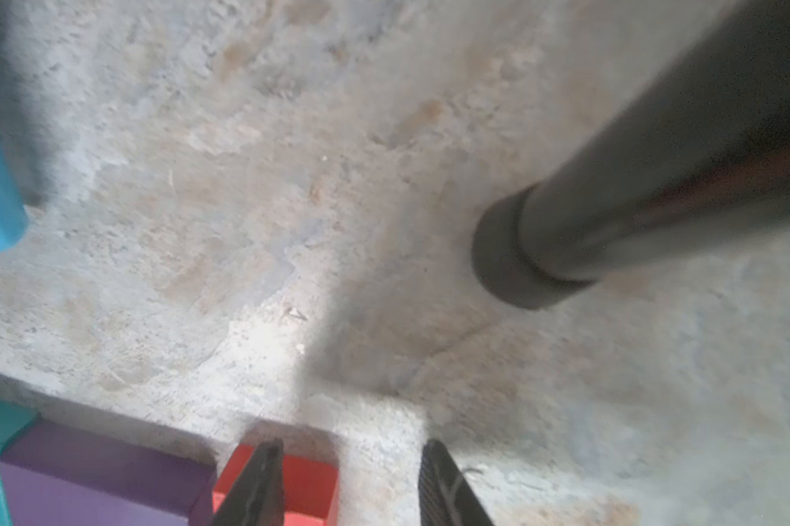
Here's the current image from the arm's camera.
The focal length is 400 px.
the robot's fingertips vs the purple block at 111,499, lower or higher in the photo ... higher
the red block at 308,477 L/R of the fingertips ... left
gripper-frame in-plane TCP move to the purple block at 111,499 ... 6.6 centimetres left, 2.2 centimetres down
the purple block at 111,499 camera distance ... 10.8 centimetres
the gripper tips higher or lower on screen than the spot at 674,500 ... higher
